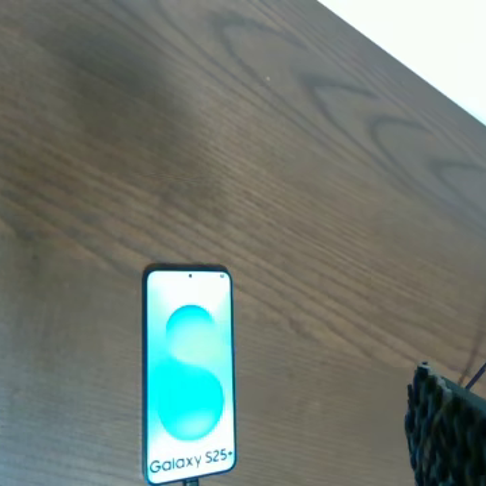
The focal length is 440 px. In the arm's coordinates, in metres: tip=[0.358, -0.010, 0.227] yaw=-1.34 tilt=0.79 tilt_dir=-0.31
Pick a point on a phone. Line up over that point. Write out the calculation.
Phone: pixel (188, 296)
Going straight down, the gripper lands at: (42, 352)
Offset right in the image ≈ 0.104 m
Offset up in the image ≈ 0.042 m
Image right, in the arm's axes = (cos(yaw), sin(yaw)) = (cos(-1.34), sin(-1.34)) = (0.229, -0.973)
Image up, in the arm's axes = (-sin(yaw), cos(yaw)) = (0.973, 0.229)
Move = offset right × image right + offset up × image up = 0.104 × (0.229, -0.973) + 0.042 × (0.973, 0.229) = (0.065, -0.092) m
New position = tip + move = (0.358, -0.010) + (0.065, -0.092) = (0.423, -0.102) m
Distance to move = √(0.065² + (-0.092)²) = 0.113 m
Lined up before the move (within 0.02 m)? 0.113 ≥ 0.02, so no
